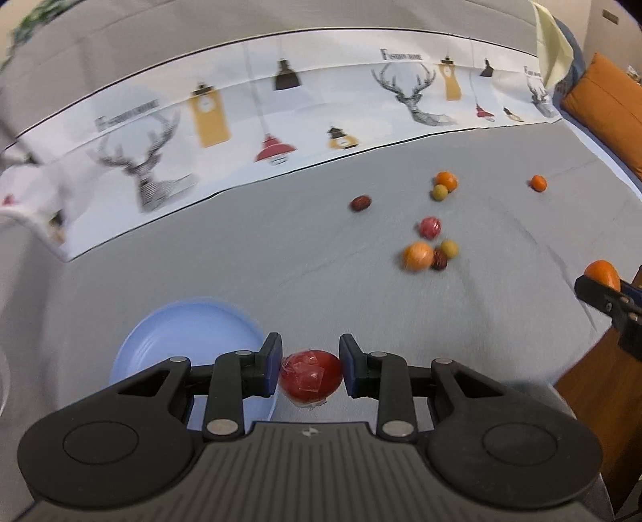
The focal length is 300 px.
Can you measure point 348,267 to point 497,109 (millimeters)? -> The 3D distance between point 348,267 and point 497,109 comes to 777 mm.
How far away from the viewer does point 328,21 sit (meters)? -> The camera is separated from point 328,21 by 0.462 m.
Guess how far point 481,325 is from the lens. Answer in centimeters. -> Point 481,325 has a depth from the camera of 32.7 cm.
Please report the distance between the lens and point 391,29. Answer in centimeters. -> The camera sees point 391,29 at a depth of 50.8 cm.
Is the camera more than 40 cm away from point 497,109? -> Yes.
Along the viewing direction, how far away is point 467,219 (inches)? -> The depth of point 467,219 is 17.3 in.
